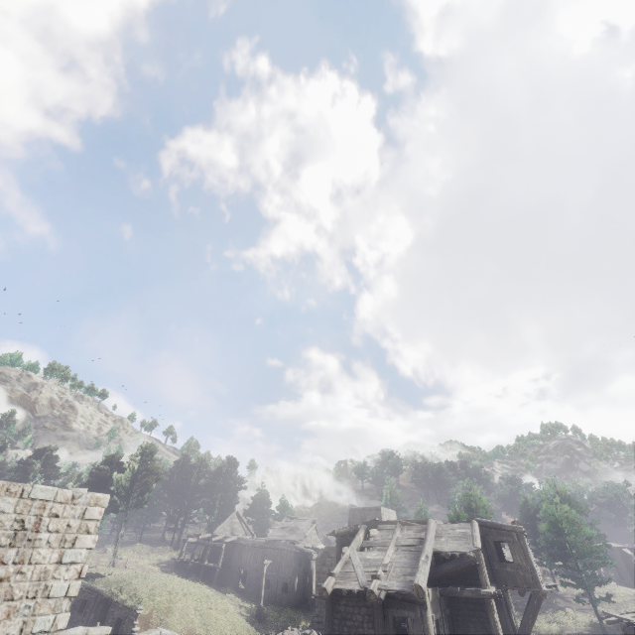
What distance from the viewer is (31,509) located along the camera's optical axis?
10.2 meters

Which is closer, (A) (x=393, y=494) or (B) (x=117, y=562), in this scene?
(B) (x=117, y=562)

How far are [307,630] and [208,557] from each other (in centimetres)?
2187

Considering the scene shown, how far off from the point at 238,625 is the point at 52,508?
23.7 meters

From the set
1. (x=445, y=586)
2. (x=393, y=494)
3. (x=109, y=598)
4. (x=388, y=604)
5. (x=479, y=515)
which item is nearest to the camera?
(x=388, y=604)

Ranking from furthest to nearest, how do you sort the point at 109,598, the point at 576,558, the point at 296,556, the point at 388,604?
the point at 296,556, the point at 576,558, the point at 109,598, the point at 388,604

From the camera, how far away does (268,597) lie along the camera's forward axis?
37188 millimetres

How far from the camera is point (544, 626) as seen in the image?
27328mm

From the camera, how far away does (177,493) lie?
59.9 metres

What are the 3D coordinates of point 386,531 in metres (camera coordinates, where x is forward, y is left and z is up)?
(20.19, -4.38, -13.60)

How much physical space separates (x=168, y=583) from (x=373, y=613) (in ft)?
61.8

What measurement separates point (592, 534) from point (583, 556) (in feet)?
6.65

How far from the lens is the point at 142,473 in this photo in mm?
43969

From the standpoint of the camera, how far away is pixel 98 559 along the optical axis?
1678 inches

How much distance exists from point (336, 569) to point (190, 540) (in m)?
37.4

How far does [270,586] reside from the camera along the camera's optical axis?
3812cm

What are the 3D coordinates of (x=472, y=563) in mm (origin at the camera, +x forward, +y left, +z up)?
(16141, -7894, -12484)

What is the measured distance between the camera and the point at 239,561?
4134 cm

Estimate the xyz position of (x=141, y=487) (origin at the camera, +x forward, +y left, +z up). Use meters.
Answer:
(42.19, 23.40, -22.61)

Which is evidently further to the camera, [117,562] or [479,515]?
[117,562]

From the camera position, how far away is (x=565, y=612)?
2864 centimetres

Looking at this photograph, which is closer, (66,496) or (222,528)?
(66,496)

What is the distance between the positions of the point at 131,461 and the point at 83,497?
36.9m
